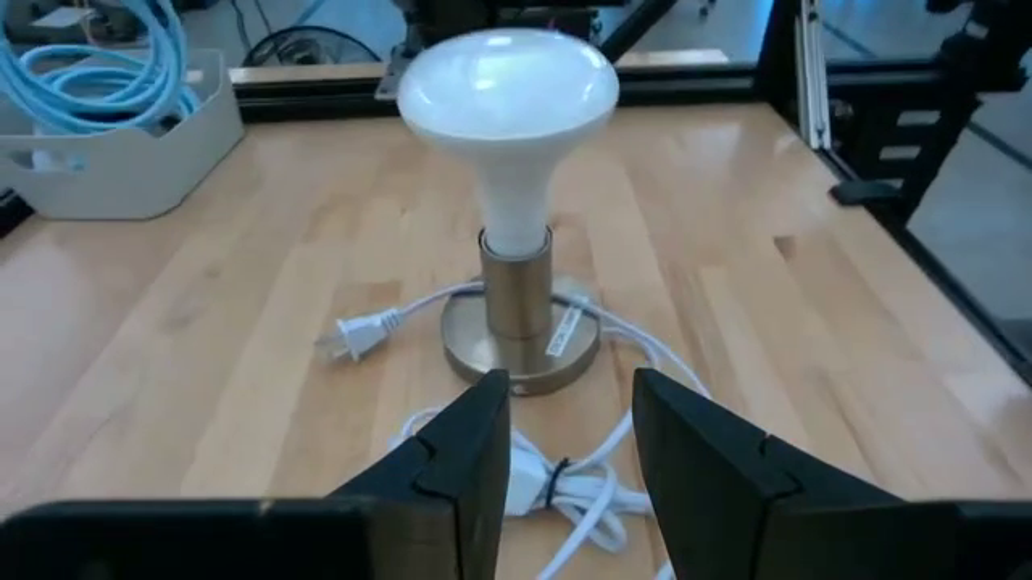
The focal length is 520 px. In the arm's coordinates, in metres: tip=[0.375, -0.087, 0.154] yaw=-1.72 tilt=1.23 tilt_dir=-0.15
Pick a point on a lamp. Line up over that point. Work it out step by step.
Lamp: pixel (508, 161)
Where the gripper would land: below the picture
Error right in the picture ~ -0.015 m
Error up in the picture ~ 0.118 m
Picture right, in the arm's axes = (cos(yaw), sin(yaw)) = (cos(-1.72), sin(-1.72)) = (-0.149, -0.989)
Picture up, in the arm's axes = (-sin(yaw), cos(yaw)) = (0.989, -0.149)
Move = error right * picture right + error up * picture up = -0.015 * (-0.149, -0.989) + 0.118 * (0.989, -0.149) = (0.119, -0.003) m
Target = tip + move = (0.375, -0.087) + (0.119, -0.003) = (0.494, -0.090) m
Length of the move = sqrt(0.119**2 + (-0.003)**2) = 0.119 m
Lined up before the move (within 0.02 m)? 0.119 >= 0.02, so no
